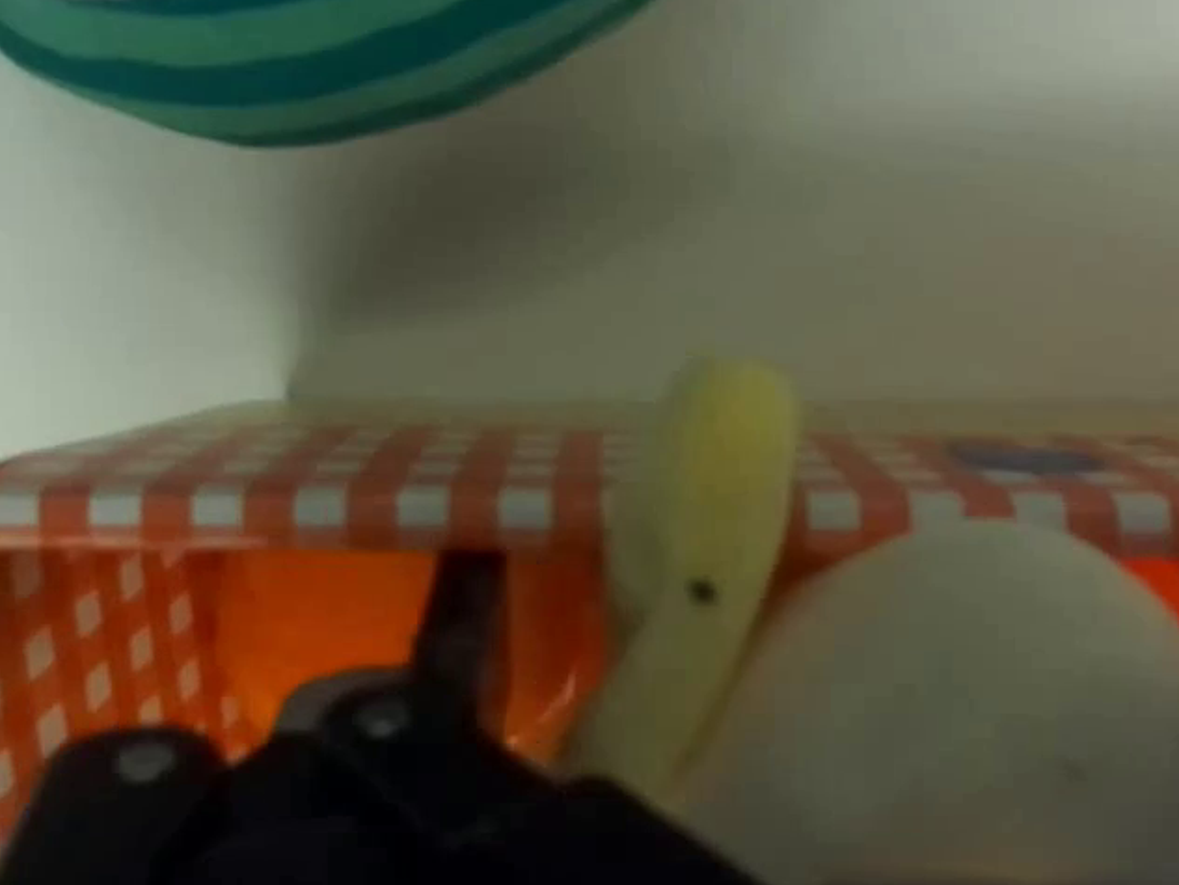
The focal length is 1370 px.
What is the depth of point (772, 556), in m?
0.140
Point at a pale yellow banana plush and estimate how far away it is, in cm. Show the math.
Pixel: (708, 490)
Edges: (605, 549), (763, 601)
Size in the image = sqrt((763 - 605)**2 + (601 - 549)**2) = 166 px
Actual size ~ 1.7 cm
Distance = focal length * actual size / size in the image = 1370 * 1.7 / 166 = 14.0 cm
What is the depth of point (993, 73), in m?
0.224
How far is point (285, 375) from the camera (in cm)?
24.1
